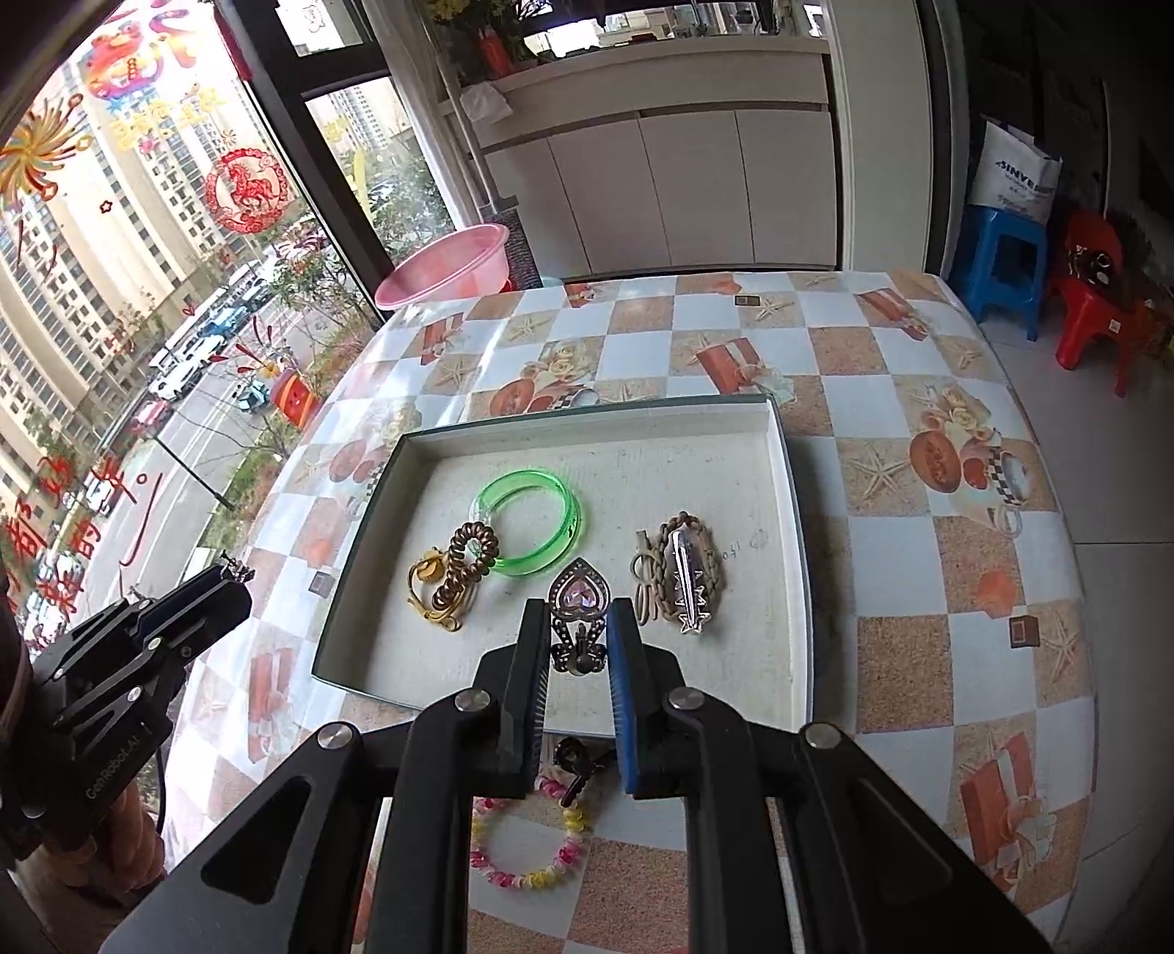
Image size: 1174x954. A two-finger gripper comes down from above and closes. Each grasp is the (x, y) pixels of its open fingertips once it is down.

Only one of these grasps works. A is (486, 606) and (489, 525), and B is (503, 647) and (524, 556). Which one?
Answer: A

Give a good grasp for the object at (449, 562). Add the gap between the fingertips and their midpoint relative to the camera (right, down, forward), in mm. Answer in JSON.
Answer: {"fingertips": [[403, 578], [514, 582]], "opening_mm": 88, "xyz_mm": [-80, 52, 289]}

